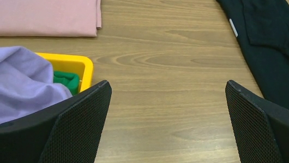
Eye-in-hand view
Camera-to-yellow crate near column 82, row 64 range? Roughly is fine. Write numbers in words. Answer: thirty-three centimetres
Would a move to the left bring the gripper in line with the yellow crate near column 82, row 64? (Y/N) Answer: Y
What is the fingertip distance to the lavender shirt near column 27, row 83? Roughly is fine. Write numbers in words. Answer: eighteen centimetres
